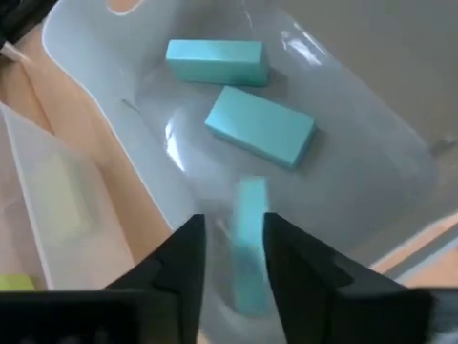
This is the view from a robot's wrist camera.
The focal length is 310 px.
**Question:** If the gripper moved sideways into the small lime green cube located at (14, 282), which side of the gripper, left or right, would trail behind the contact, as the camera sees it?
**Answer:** right

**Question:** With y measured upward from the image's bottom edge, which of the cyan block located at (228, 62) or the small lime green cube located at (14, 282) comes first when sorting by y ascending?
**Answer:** the small lime green cube

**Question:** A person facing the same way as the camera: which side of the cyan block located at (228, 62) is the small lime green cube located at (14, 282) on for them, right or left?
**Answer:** left

